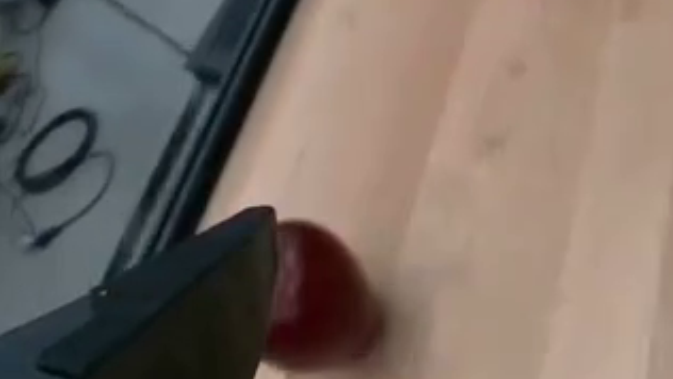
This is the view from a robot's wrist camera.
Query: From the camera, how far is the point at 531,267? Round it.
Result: The depth is 34 cm.
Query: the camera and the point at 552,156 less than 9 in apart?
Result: nope
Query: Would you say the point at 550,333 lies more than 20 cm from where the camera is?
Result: yep
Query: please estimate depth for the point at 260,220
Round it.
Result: It's about 10 cm away.
